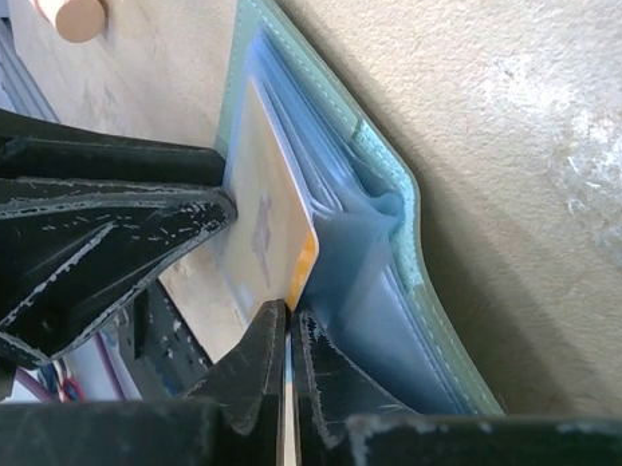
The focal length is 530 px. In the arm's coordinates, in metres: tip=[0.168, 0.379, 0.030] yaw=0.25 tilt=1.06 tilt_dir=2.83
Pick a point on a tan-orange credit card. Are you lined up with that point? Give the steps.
Tan-orange credit card: at (271, 248)
Spot straight below the gripper: (338, 298)
Error right in the picture ~ -0.013 m
Error up in the picture ~ 0.016 m
Picture right, in the arm's axes = (cos(yaw), sin(yaw)) = (cos(0.25), sin(0.25)) = (0.969, 0.247)
Picture up, in the arm's axes = (-sin(yaw), cos(yaw)) = (-0.247, 0.969)
Move = error right * picture right + error up * picture up = -0.013 * (0.969, 0.247) + 0.016 * (-0.247, 0.969) = (-0.017, 0.012) m
New position = tip + move = (0.168, 0.379) + (-0.017, 0.012) = (0.151, 0.391) m
Length of the move = sqrt((-0.017)**2 + 0.012**2) = 0.021 m
Lined up (within 0.02 m)? 0.021 >= 0.02, so no
